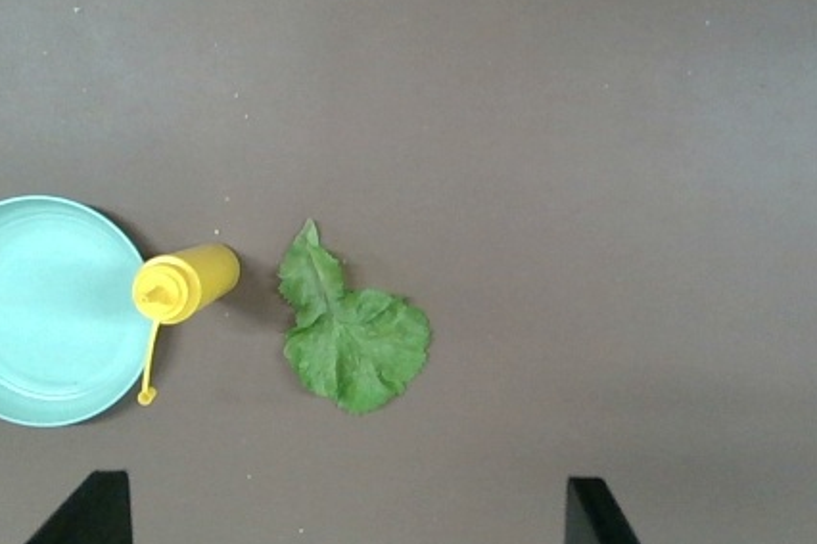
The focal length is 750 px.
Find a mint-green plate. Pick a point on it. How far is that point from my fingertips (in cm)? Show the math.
Where the fingertips would meet: pixel (354, 493), depth ≈ 16.4 cm
Mint-green plate: pixel (39, 334), depth ≈ 64.7 cm
Ahead = object depth - fingertip depth = 64.7 - 16.4 = 48.3 cm
Right of the fingertips ≈ -30.8 cm
Down from the fingertips ≈ 3.8 cm
Distance = √(ahead² + right² + down²) = √(48.3² + (-30.8)² + 3.8²) = 57.4 cm
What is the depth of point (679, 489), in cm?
65.8
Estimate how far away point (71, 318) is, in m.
0.646
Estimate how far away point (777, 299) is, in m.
0.649
